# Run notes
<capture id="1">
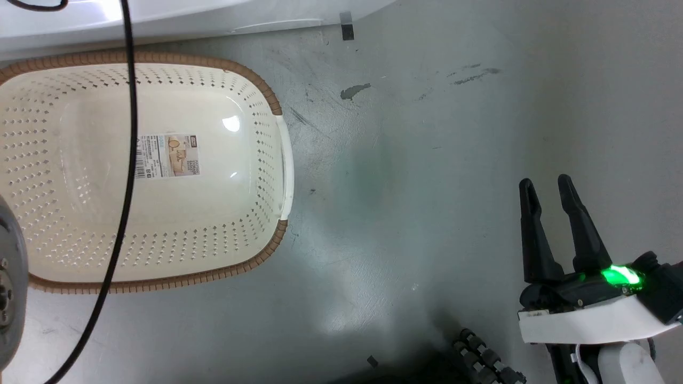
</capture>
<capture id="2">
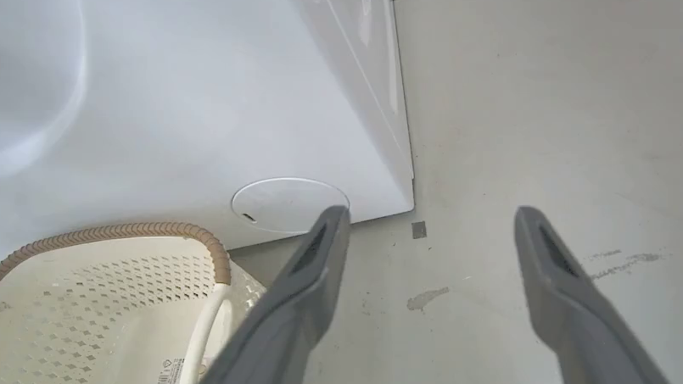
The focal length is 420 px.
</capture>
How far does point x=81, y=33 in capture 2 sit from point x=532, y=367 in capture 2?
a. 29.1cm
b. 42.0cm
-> b
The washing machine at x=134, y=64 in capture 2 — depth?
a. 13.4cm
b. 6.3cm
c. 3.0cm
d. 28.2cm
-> d
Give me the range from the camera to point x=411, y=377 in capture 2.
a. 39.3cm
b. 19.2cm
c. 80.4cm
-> a
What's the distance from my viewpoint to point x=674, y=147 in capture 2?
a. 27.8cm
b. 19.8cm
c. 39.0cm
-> c
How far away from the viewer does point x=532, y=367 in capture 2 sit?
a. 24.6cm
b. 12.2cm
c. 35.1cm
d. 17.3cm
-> c
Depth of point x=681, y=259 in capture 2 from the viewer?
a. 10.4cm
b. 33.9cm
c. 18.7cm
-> b
